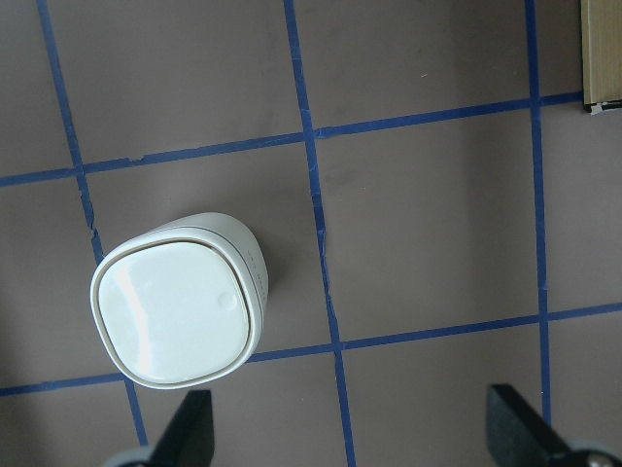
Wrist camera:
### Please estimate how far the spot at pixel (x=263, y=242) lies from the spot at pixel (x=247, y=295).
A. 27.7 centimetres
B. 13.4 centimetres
B. 13.4 centimetres

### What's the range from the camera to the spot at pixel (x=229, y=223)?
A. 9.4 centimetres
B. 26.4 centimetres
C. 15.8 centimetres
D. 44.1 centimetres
D. 44.1 centimetres

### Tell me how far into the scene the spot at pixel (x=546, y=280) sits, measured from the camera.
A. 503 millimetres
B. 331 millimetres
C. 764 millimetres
A. 503 millimetres

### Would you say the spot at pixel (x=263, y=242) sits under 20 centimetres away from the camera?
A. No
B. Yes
A. No

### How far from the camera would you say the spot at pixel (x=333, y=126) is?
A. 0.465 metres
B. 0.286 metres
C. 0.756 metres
A. 0.465 metres

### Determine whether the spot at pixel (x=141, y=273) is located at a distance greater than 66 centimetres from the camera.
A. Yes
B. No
B. No

